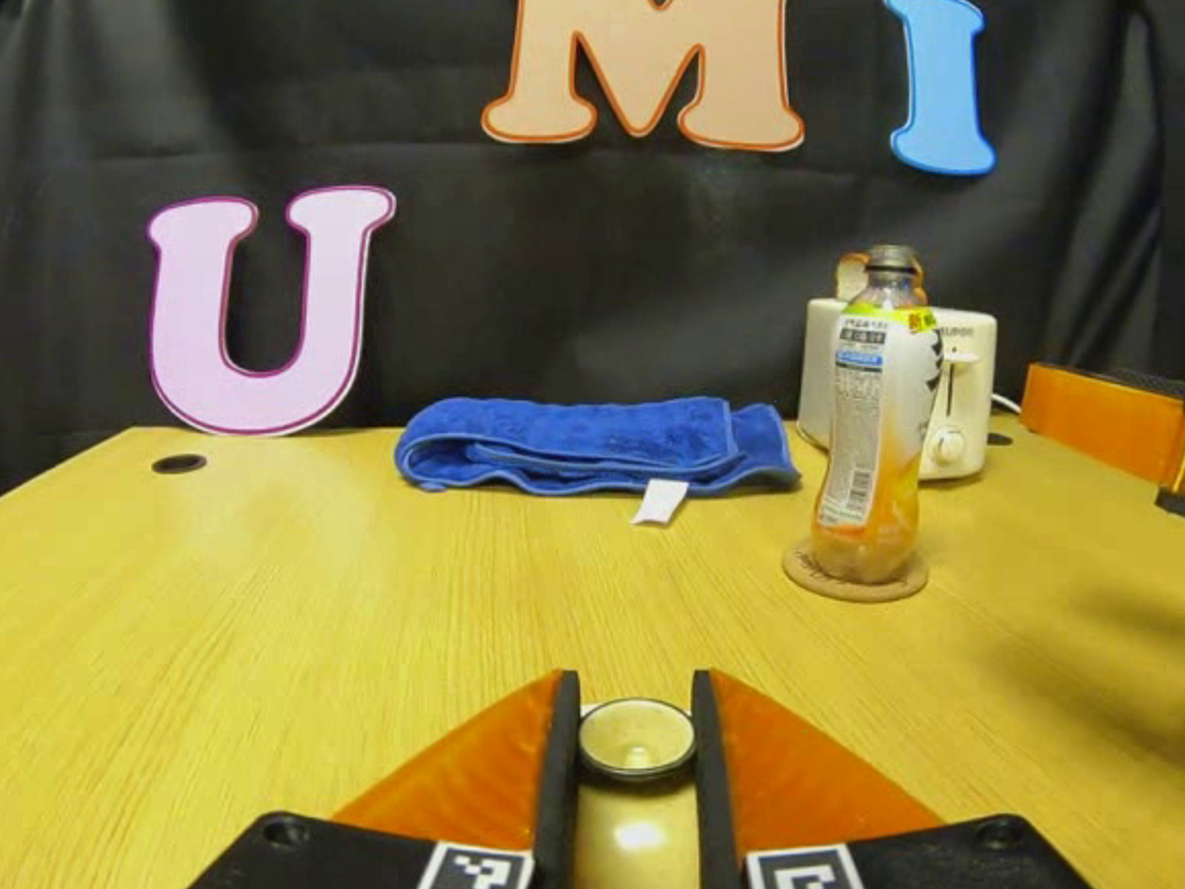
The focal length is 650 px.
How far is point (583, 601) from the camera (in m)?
0.32
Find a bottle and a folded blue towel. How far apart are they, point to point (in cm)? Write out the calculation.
Bottle: at (873, 438), depth ≈ 31.1 cm
Folded blue towel: at (593, 444), depth ≈ 52.4 cm
Offset across the image ≈ 15.6 cm
Depth offset = 52.4 - 31.1 = 21.3 cm
Distance = sqrt(offset across the image^2 + depth offset^2) = sqrt(15.6^2 + 21.3^2) = 26.4 cm
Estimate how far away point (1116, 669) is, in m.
0.23
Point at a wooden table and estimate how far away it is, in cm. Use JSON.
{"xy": [154, 614], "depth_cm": 25.0}
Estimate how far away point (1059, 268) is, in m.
0.68
